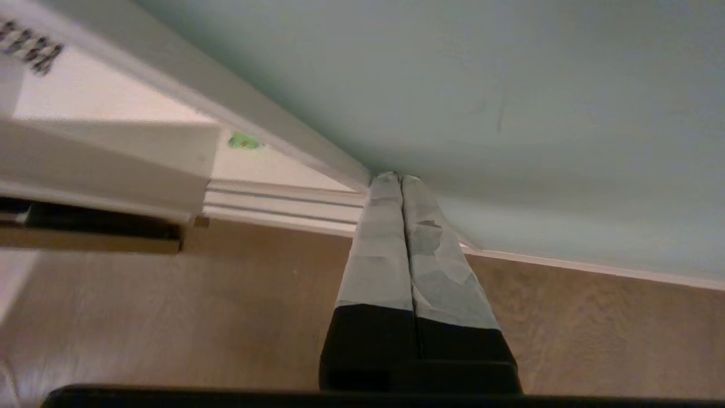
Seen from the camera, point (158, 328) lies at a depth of 1.114 meters.
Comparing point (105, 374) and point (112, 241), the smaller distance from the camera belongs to point (112, 241).
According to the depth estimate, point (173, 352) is 1.082 meters from the camera.
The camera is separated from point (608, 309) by 0.761 meters.
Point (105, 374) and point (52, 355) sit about 0.270 meters from each other.
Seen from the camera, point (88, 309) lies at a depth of 1.231 meters.
